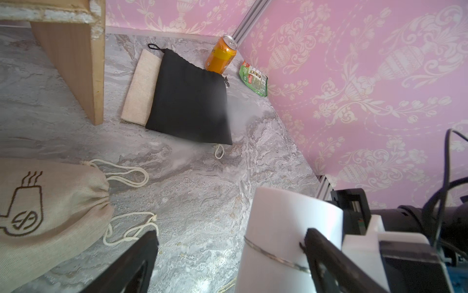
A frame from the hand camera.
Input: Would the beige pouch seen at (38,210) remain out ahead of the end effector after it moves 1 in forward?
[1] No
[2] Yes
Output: [2]
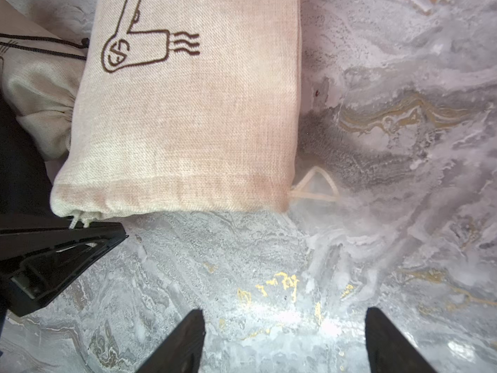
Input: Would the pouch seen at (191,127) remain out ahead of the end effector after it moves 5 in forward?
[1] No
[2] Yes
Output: [1]
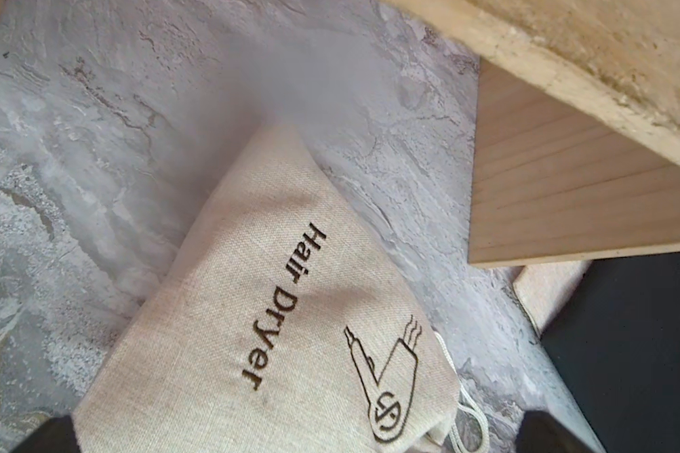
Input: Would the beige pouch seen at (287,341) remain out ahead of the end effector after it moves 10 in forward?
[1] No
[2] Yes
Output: [1]
